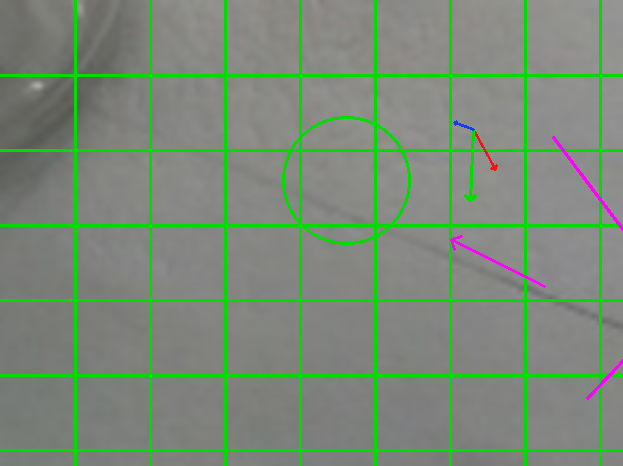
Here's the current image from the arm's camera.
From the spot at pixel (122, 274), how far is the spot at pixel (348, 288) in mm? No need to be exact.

38

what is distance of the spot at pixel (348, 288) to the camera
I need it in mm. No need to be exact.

164

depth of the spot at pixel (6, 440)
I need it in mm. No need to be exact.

156

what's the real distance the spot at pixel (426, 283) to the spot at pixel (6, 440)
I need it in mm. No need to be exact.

70

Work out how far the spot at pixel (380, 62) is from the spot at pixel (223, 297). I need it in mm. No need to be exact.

54

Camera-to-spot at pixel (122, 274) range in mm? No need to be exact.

168

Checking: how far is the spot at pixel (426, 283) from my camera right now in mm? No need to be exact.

163

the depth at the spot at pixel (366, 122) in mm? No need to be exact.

178

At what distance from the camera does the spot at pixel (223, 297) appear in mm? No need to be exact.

164

